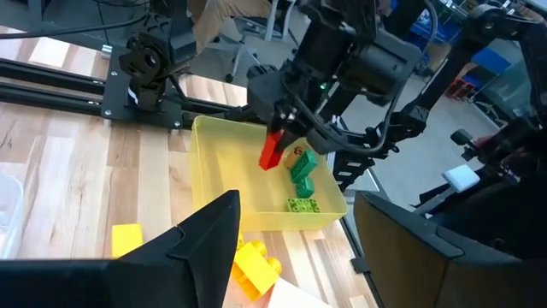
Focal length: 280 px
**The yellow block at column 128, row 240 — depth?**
0.315 metres.

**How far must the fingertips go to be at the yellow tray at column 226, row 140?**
0.435 metres.

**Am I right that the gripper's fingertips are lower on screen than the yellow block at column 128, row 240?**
No.

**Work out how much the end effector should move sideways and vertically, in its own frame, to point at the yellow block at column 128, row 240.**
Left: 0.179 metres, then down: 0.143 metres.

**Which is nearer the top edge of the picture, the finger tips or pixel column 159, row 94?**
Pixel column 159, row 94.

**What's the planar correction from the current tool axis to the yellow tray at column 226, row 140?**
Left: 0.104 metres, then down: 0.097 metres.

